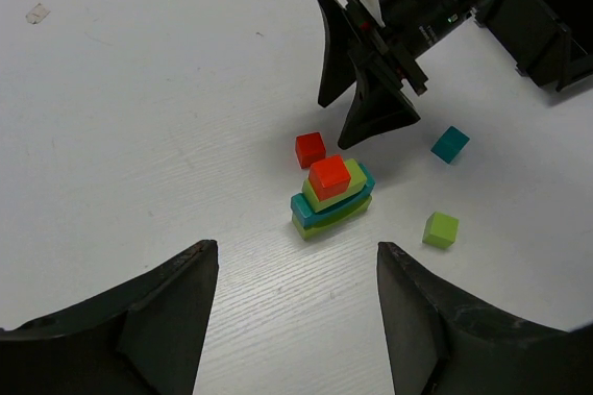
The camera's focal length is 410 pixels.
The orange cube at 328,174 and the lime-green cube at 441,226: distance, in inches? roughly 5.4 in
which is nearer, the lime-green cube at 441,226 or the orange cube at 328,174 the orange cube
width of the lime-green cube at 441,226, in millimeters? roughly 28 mm
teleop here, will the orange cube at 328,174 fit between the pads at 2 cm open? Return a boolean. false
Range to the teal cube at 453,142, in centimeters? roughly 43.2 cm
